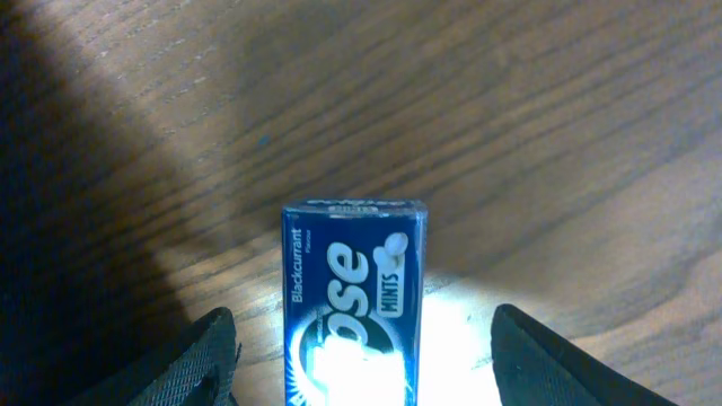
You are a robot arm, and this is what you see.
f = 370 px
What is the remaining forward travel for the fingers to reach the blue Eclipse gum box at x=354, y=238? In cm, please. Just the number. 1.1
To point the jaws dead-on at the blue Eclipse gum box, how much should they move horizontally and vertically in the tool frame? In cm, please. left 0.1 and up 2.3
